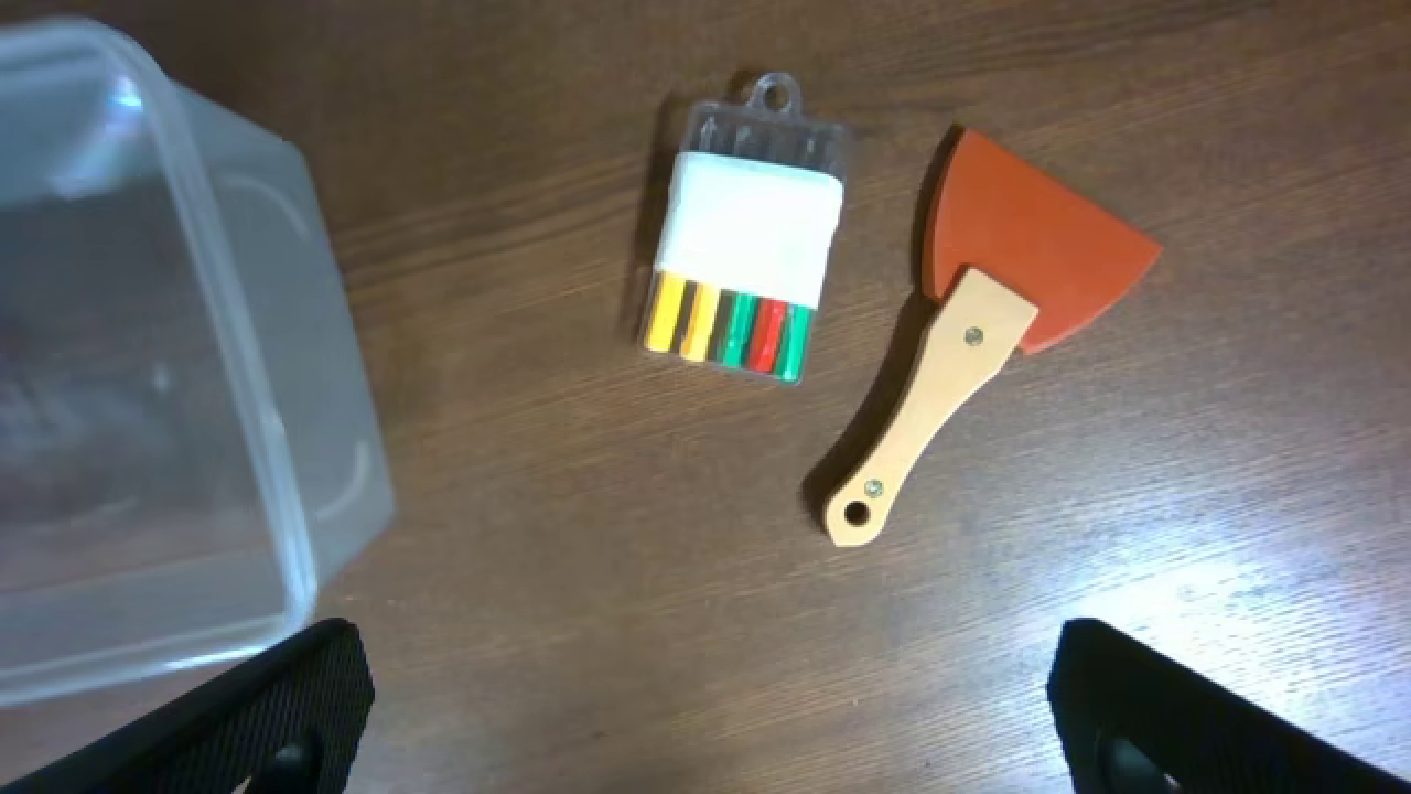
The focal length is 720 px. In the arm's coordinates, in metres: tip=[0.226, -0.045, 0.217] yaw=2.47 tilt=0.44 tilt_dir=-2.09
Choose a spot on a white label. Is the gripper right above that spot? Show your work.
White label: at (752, 217)
Going straight down, the gripper lands at: (736, 473)
Gap right in the picture: about 0.008 m
Gap up in the picture: about 0.109 m
Picture right, in the arm's axes = (cos(yaw), sin(yaw)) = (cos(2.47), sin(2.47)) = (-0.783, 0.622)
Picture up, in the arm's axes = (-sin(yaw), cos(yaw)) = (-0.622, -0.783)
Move = gap right * picture right + gap up * picture up = 0.008 * (-0.783, 0.622) + 0.109 * (-0.622, -0.783) = (-0.074, -0.080) m
Goal = tip + move = (0.226, -0.045) + (-0.074, -0.080) = (0.152, -0.125) m
Length of the move = sqrt((-0.074)^2 + (-0.080)^2) = 0.109 m
Lined up (within 0.02 m)? 0.109 >= 0.02, so no
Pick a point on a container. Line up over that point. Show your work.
Container: at (199, 492)
Going straight down, the gripper lands at: (736, 473)
Gap right in the picture: about -0.259 m
Gap up in the picture: about -0.014 m
Picture right, in the arm's axes = (cos(yaw), sin(yaw)) = (cos(2.47), sin(2.47)) = (-0.783, 0.622)
Picture up, in the arm's axes = (-sin(yaw), cos(yaw)) = (-0.622, -0.783)
Move = gap right * picture right + gap up * picture up = -0.259 * (-0.783, 0.622) + (-0.014) * (-0.622, -0.783) = (0.212, -0.150) m
Goal = tip + move = (0.226, -0.045) + (0.212, -0.150) = (0.438, -0.195) m
Length of the move = sqrt(0.212^2 + (-0.150)^2) = 0.260 m
Lined up already (within 0.02 m)? 0.260 >= 0.02, so no
